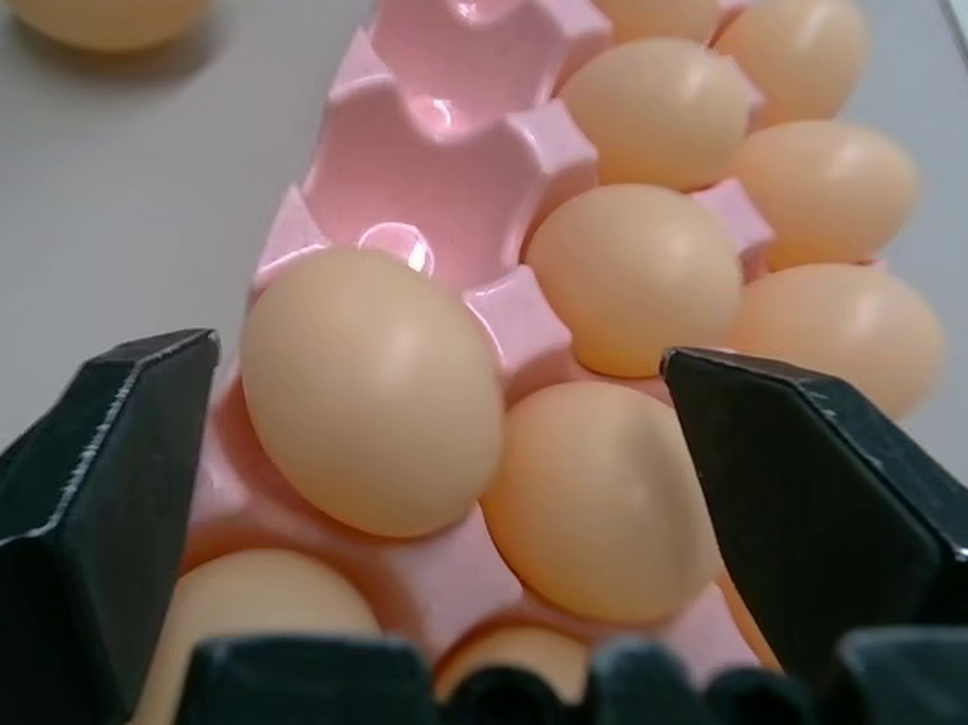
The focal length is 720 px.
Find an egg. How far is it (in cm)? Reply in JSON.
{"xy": [370, 388], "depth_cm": 10.1}
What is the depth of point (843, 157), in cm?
16.6
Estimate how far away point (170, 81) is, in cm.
17.3
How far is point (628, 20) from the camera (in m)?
0.183
